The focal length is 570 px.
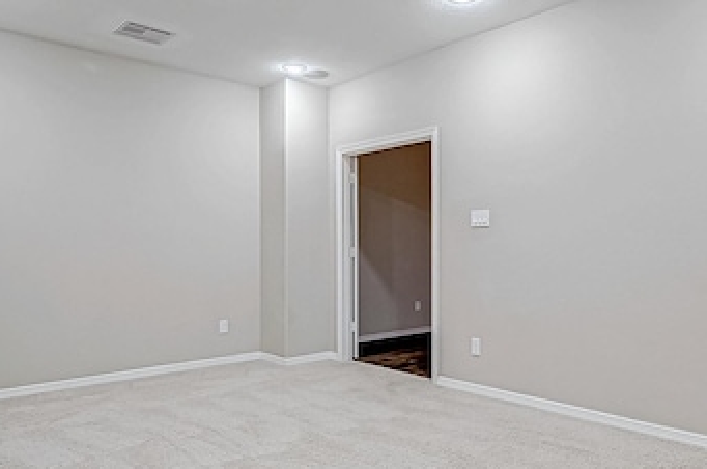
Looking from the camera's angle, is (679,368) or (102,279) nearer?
(679,368)

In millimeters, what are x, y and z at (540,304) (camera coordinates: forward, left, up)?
(3836, -1320, -488)

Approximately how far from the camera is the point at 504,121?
13.5ft

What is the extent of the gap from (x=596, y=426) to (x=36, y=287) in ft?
14.0

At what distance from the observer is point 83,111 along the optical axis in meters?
5.10

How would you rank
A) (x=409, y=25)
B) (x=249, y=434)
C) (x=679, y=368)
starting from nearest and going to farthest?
(x=679, y=368), (x=249, y=434), (x=409, y=25)

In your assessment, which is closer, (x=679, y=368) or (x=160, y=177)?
(x=679, y=368)

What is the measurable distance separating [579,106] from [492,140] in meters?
0.76

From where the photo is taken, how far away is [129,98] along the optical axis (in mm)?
5312

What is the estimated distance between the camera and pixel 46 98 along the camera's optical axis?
494 cm

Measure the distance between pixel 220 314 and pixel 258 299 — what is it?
40 cm

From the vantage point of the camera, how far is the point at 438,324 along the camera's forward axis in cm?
462

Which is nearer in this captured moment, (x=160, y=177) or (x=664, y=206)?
(x=664, y=206)

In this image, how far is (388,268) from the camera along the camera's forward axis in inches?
282

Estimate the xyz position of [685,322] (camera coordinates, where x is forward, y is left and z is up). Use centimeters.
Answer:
(301, -190, -51)

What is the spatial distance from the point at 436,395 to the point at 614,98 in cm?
248

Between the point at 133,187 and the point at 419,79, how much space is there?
104 inches

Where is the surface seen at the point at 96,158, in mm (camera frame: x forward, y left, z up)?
(5143, 2070, 623)

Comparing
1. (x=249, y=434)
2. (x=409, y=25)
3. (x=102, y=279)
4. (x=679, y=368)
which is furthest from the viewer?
(x=102, y=279)

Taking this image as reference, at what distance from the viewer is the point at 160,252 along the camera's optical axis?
214 inches

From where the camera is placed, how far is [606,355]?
3.41 metres

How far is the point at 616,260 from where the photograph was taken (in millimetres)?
3363

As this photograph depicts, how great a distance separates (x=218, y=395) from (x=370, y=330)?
2.73m
